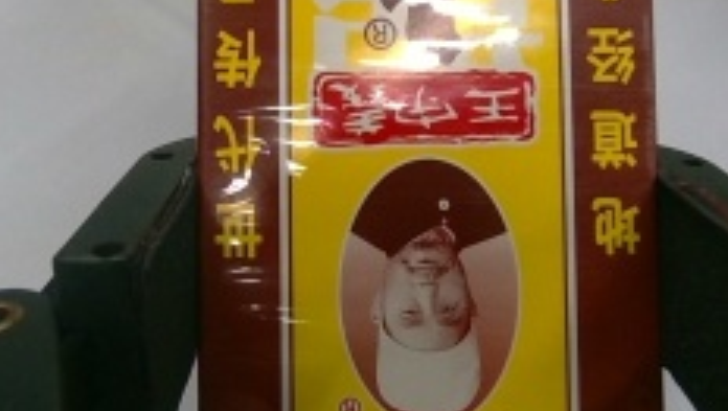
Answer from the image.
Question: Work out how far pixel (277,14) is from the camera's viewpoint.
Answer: 76 millimeters

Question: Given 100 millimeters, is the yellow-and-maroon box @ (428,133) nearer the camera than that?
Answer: yes

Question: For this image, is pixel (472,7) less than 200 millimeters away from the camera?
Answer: yes

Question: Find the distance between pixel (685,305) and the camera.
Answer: 77 millimeters

